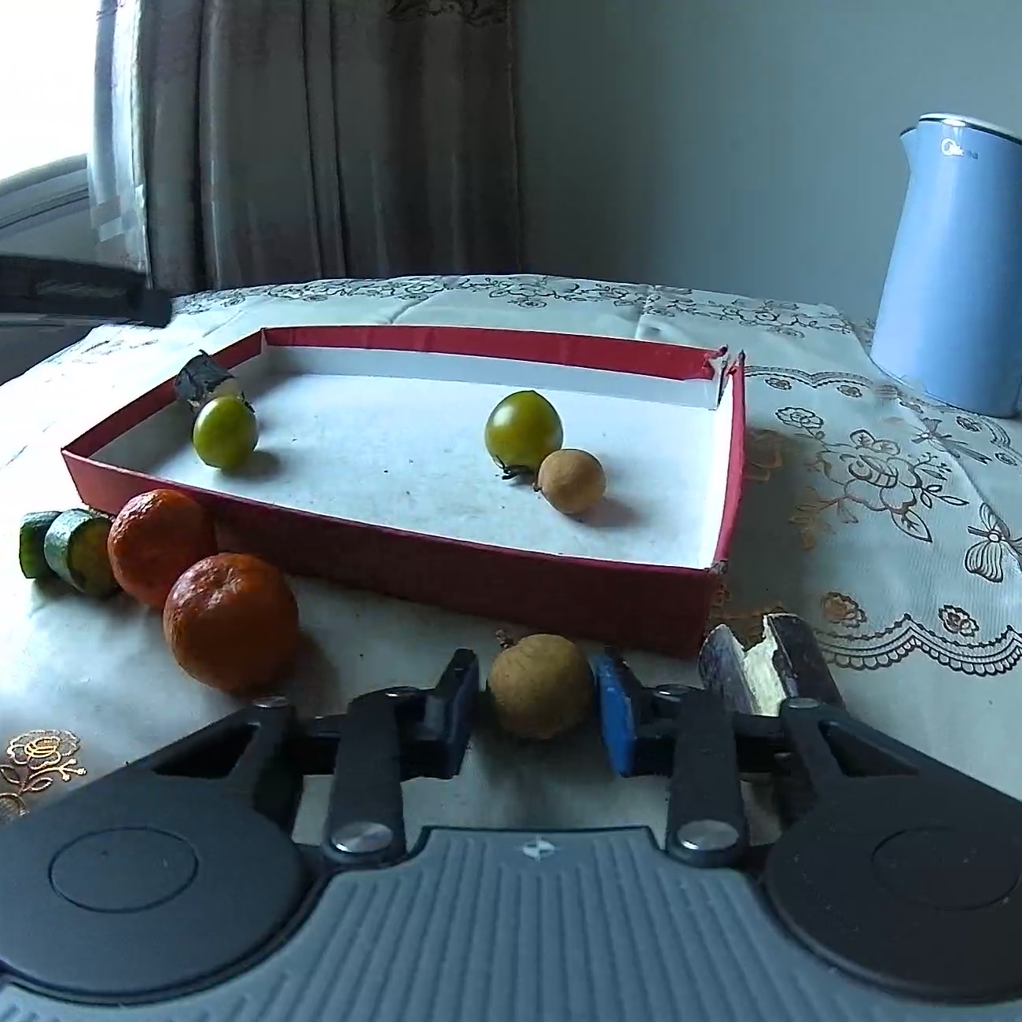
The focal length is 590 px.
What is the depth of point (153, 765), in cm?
6.4
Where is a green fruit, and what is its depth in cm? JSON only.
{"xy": [225, 431], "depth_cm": 25.6}
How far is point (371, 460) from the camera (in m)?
0.275
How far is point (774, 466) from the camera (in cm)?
27.6
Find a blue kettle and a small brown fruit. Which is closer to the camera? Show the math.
Blue kettle: pixel (963, 332), depth ≈ 33.9 cm
Small brown fruit: pixel (570, 477), depth ≈ 22.6 cm
Comparison: 22.6 < 33.9
Answer: small brown fruit
